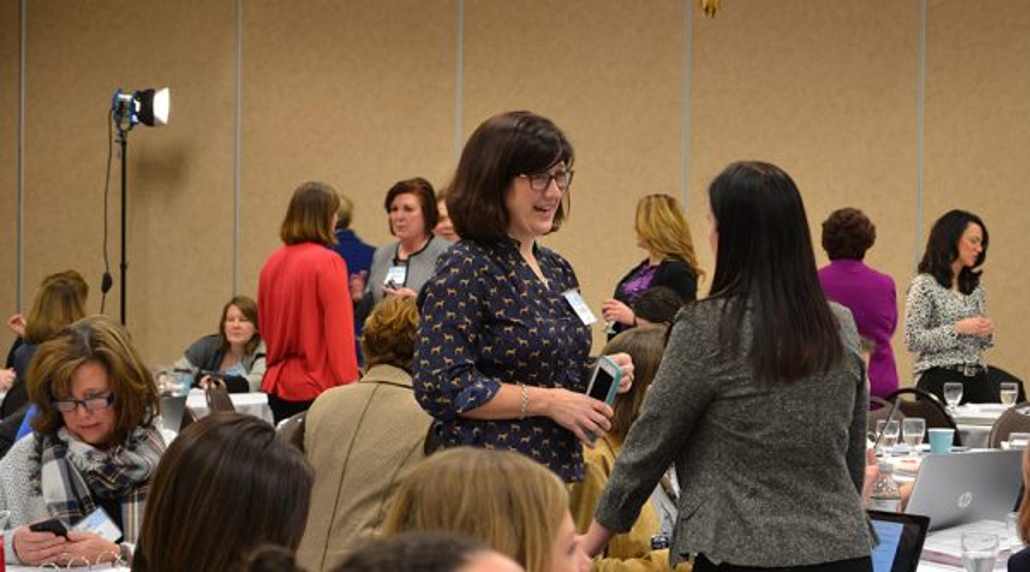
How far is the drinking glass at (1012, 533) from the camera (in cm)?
591.0
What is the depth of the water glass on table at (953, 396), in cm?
1064.2
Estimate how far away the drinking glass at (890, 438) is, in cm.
873.7
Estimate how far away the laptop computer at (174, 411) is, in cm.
1029.6
